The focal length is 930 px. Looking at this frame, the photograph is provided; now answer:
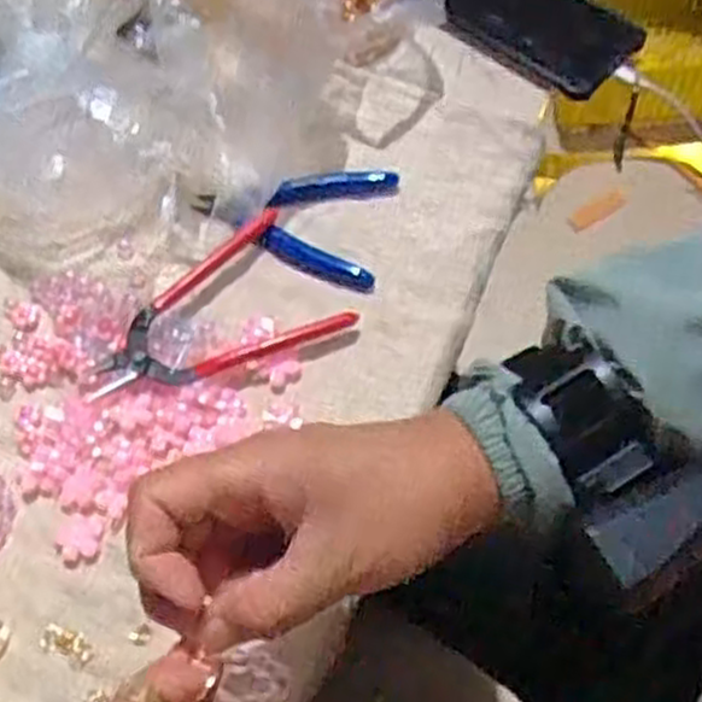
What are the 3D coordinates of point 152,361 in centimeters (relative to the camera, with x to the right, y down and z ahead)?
(-10.6, 0.5, 49.7)

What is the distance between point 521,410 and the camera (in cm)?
34.7

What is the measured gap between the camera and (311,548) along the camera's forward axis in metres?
0.330

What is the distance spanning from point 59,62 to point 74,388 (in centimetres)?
21.8

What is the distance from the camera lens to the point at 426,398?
1.678 ft

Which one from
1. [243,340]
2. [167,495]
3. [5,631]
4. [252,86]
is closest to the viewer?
[167,495]

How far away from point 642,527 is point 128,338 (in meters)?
0.287

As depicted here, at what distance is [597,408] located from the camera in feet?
1.148

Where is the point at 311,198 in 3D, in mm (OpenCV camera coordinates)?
(-24, -92, 558)

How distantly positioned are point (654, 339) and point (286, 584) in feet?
0.526

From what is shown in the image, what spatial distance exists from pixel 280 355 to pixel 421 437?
0.590 ft

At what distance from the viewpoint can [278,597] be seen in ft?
1.070

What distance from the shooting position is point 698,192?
1.207 metres

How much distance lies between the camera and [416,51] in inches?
24.47

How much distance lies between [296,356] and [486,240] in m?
0.135

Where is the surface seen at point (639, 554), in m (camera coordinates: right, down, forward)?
(0.099, 0.070, 0.329)

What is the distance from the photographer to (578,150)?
122.3 centimetres

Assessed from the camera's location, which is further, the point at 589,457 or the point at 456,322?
the point at 456,322

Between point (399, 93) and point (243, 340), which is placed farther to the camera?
point (399, 93)

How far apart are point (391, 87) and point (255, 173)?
0.120m

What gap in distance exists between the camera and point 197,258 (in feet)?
1.807

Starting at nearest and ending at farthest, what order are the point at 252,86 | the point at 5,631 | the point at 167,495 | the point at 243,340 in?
the point at 167,495 → the point at 5,631 → the point at 243,340 → the point at 252,86
